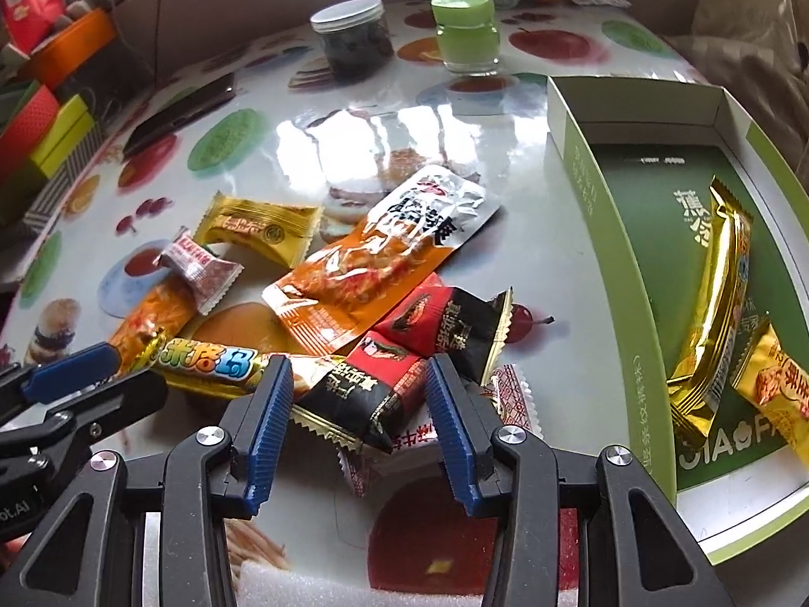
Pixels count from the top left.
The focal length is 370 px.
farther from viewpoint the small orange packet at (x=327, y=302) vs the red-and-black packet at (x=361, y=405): the small orange packet
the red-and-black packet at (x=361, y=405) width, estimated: 29 millimeters
